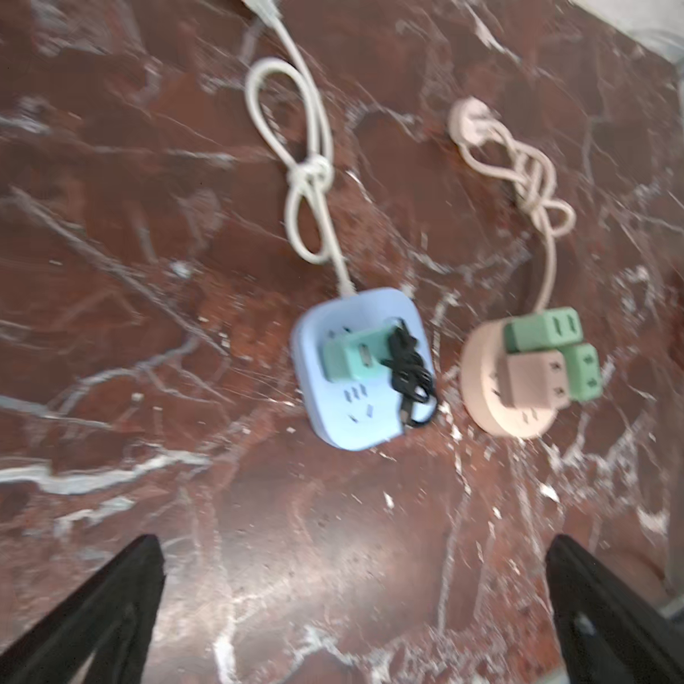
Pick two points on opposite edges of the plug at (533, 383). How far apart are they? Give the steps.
Real span: about 4.0 cm
Opposite edges: (531, 353), (535, 408)
Span in the image = sqrt((535 - 531)^2 + (408 - 353)^2) = 55 px
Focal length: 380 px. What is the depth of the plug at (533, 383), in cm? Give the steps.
Distance from the camera = focal length * real span / span in the image = 380 * 4.0 / 55 = 27.6 cm
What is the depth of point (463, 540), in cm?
33.0
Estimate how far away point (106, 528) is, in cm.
21.7
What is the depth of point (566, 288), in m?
0.430
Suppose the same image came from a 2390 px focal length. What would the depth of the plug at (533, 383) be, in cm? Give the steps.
Distance from the camera = focal length * real span / span in the image = 2390 * 4.0 / 55 = 173.8 cm
